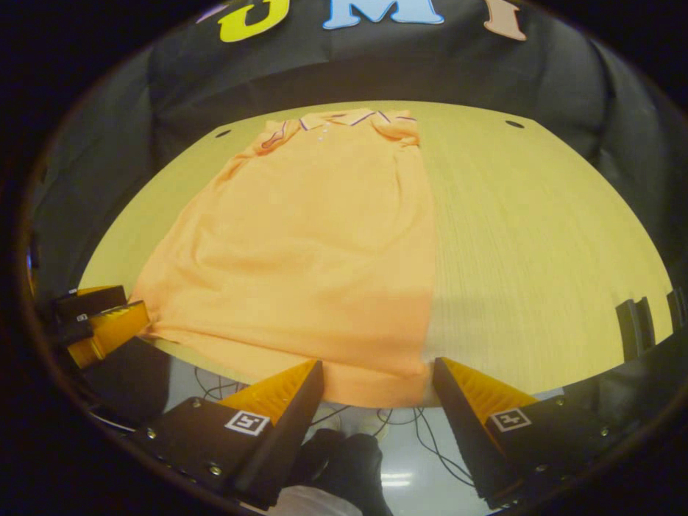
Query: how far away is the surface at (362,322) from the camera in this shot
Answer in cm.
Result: About 15.6 cm
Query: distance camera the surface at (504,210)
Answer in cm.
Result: About 20.9 cm
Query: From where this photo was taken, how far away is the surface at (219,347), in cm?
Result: About 15.7 cm
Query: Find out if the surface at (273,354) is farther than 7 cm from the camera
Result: Yes
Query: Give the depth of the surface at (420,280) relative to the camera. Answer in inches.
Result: About 6.8 in
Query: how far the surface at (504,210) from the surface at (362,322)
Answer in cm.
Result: About 20.3 cm
